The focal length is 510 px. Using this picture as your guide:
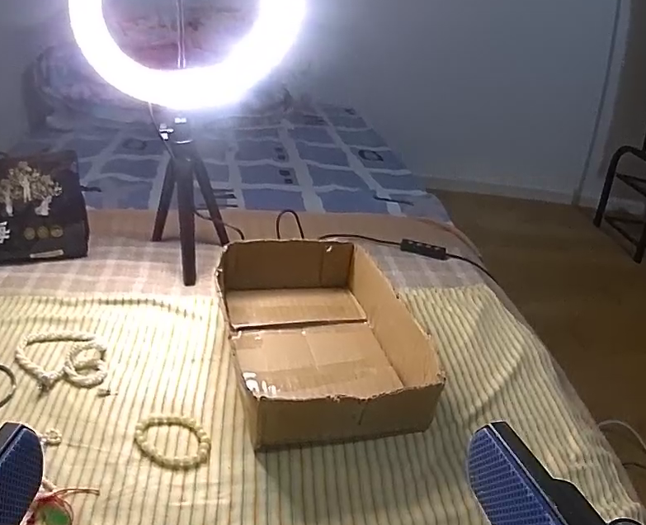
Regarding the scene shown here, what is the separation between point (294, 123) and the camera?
148.2 cm

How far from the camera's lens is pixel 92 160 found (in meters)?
1.018

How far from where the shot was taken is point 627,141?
2041 millimetres

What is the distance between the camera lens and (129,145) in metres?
1.139

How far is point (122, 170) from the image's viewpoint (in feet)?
3.206

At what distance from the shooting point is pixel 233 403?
1.437ft

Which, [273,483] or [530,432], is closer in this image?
[273,483]

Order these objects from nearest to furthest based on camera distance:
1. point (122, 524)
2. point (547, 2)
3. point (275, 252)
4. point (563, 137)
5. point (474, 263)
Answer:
point (122, 524), point (275, 252), point (474, 263), point (547, 2), point (563, 137)

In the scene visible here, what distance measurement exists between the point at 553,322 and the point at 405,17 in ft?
3.908

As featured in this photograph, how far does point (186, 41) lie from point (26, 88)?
3.048 feet

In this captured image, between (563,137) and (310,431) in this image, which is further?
(563,137)

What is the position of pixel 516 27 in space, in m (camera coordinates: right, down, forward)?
(0.796, -0.926, 1.773)

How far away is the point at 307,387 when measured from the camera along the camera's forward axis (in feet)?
1.513

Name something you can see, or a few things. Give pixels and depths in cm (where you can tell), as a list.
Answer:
- bracelet [173,438]
- box [324,350]: 51.8 cm
- floor [554,308]: 135.2 cm

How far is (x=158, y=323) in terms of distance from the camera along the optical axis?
0.526m

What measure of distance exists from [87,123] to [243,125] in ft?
1.415

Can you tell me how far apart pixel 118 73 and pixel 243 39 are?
0.151 metres

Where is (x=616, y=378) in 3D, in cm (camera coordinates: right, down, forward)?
(73.7, 27.4, 108.8)
